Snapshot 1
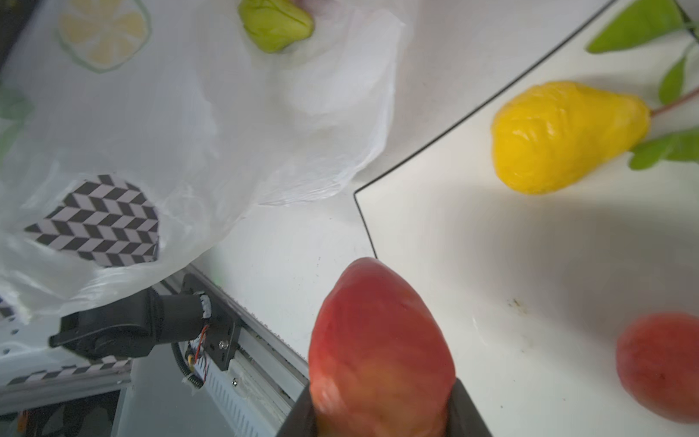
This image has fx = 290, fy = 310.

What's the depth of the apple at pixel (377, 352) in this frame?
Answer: 7.2 cm
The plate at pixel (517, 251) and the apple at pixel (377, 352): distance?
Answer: 13.8 cm
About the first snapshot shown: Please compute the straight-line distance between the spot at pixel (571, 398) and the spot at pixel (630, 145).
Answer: 12.2 cm
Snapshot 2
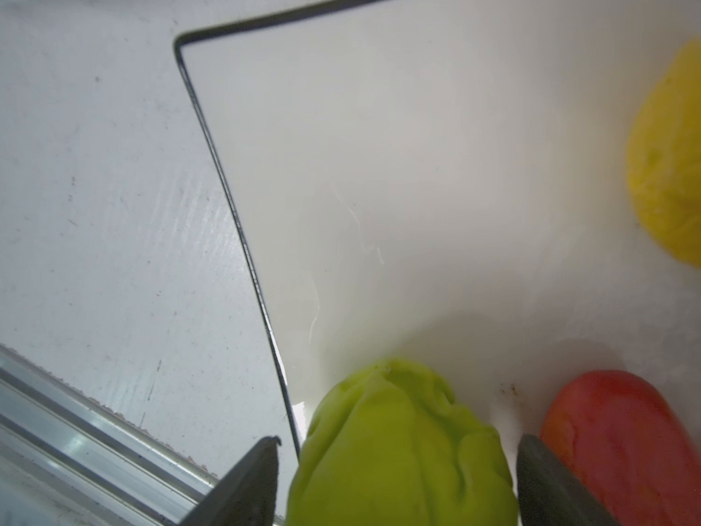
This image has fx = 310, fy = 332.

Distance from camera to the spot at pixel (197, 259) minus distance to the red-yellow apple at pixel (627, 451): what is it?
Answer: 5.4 cm
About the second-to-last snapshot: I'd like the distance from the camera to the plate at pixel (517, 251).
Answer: 17.2 cm
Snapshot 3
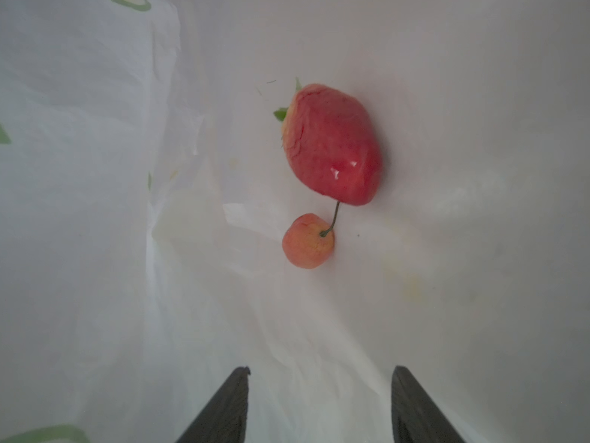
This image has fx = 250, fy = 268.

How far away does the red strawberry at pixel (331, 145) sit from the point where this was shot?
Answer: 12.3 cm
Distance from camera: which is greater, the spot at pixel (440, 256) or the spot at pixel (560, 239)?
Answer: the spot at pixel (440, 256)
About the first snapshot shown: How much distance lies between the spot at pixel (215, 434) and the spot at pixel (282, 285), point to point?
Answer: 21.7 cm
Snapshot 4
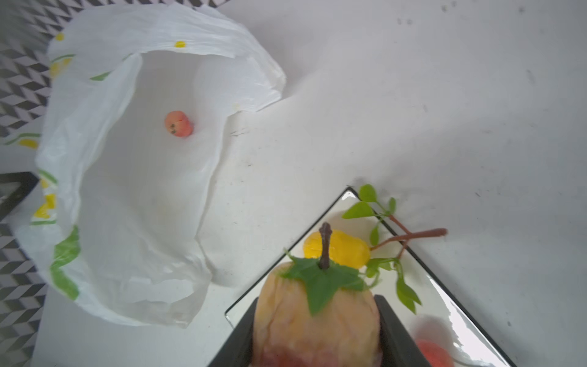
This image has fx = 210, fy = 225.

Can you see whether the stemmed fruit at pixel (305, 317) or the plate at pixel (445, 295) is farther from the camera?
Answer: the plate
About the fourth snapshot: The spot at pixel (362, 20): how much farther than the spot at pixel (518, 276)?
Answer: 11.1 cm
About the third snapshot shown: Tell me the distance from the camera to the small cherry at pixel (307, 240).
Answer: 17.9 cm
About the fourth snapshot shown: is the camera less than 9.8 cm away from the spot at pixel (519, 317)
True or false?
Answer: false
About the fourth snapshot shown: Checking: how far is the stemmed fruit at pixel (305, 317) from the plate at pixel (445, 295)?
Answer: 18.8 cm
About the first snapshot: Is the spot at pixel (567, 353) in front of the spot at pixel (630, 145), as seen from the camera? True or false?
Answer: false
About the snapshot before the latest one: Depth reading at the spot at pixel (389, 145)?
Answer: 12.2 cm
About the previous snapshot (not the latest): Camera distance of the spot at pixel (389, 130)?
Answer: 12.0 cm
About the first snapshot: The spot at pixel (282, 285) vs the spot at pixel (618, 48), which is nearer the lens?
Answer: the spot at pixel (618, 48)
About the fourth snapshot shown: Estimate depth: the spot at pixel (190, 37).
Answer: 23.7 cm
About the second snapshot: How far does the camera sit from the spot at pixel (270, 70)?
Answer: 10.9 cm
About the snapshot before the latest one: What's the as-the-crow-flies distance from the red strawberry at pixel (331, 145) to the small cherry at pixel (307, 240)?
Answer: 7.4 cm
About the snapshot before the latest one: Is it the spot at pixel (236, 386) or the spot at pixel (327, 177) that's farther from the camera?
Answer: the spot at pixel (327, 177)
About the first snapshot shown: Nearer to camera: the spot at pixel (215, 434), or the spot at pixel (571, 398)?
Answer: the spot at pixel (571, 398)
